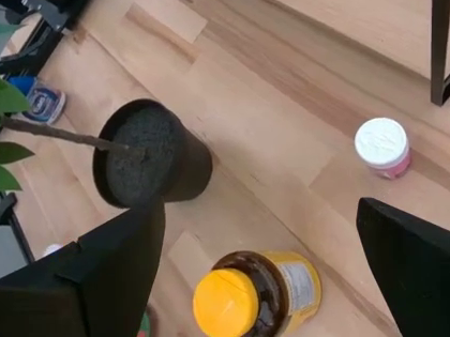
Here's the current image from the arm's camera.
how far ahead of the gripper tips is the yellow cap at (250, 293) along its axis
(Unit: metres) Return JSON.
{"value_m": 0.093}

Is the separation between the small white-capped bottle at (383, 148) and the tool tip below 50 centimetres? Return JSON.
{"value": true}

